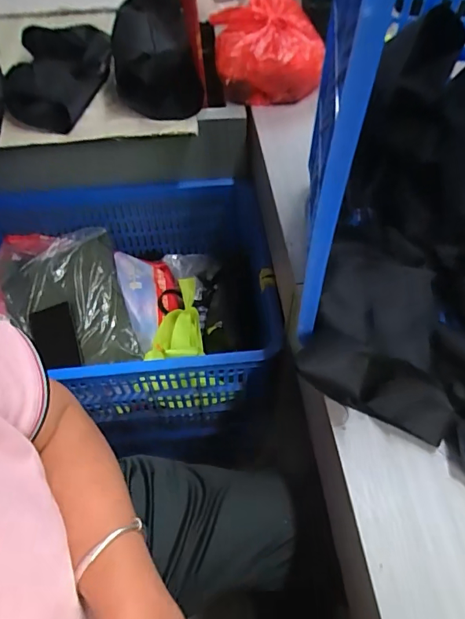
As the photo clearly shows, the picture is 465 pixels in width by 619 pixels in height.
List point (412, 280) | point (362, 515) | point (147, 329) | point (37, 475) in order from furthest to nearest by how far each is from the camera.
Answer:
point (147, 329) → point (412, 280) → point (362, 515) → point (37, 475)

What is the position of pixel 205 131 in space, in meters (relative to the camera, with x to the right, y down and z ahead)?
(-0.048, -0.321, 0.819)

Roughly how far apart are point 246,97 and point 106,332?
49.5 cm

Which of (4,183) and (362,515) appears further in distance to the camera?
(4,183)

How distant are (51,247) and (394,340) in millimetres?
696

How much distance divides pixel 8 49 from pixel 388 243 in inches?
31.79

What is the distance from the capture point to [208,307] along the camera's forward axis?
102.2cm

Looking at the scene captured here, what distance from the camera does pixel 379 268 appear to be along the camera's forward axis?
534mm

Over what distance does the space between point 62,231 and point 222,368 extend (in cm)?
48.1

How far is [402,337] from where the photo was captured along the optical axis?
48.2cm

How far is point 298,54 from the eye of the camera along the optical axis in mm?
771

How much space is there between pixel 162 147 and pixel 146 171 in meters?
0.080

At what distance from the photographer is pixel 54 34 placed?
0.829m

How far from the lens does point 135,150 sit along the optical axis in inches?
31.01

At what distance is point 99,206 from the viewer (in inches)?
36.54

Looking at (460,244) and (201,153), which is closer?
(460,244)

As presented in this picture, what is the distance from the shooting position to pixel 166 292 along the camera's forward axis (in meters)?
0.970

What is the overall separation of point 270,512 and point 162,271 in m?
0.595

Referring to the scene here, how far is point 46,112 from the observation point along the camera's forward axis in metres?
0.776

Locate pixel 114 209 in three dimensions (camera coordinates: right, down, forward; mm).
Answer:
(-242, -205, 935)

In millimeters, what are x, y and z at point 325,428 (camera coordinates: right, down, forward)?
(112, 144, 547)

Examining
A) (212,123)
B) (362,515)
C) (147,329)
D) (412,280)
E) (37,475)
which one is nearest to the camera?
(37,475)

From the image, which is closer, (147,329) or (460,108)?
(460,108)
